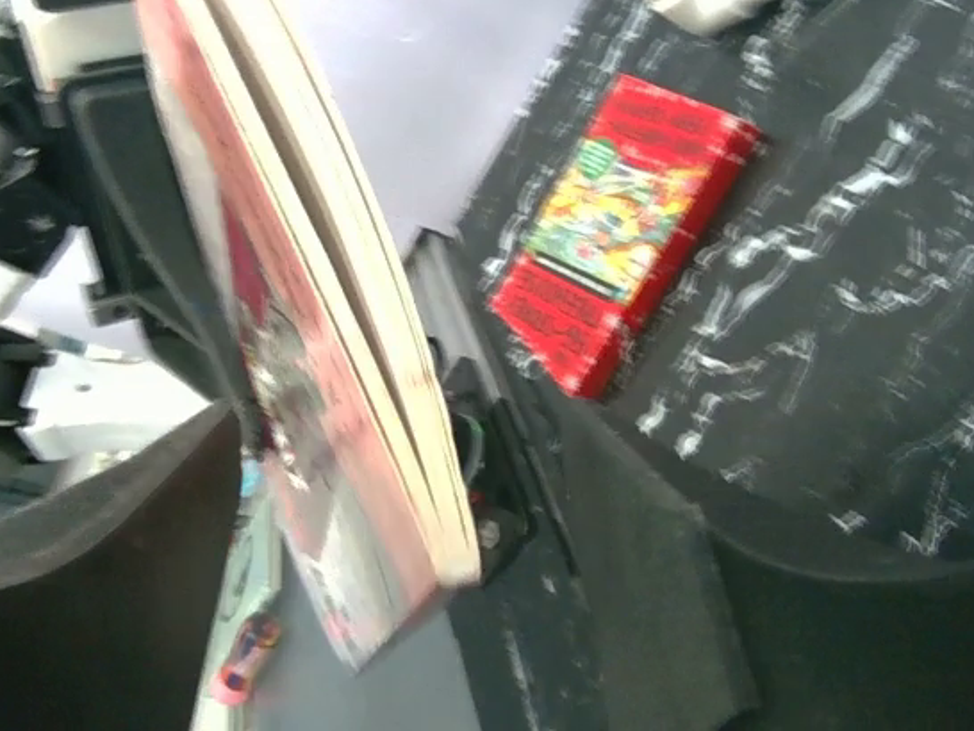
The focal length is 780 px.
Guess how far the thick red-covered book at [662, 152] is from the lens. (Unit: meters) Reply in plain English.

Around 0.493 m.

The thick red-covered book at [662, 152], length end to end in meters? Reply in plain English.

Maybe 0.197 m.

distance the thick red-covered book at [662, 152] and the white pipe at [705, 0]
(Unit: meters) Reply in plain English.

The distance is about 0.100 m.

